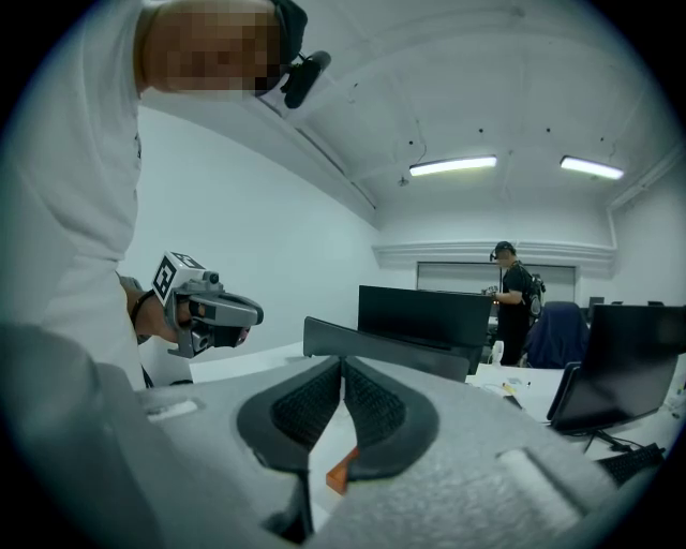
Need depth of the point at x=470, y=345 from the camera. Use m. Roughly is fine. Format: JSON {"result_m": 0.58}
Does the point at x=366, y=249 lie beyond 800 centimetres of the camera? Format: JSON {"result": false}
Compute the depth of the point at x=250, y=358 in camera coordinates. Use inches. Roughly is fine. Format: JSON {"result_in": 31}
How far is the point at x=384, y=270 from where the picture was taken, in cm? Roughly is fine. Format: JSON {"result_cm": 392}
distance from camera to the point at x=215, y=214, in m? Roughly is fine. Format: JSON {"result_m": 1.16}
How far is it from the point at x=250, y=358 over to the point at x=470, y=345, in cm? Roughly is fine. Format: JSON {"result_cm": 113}
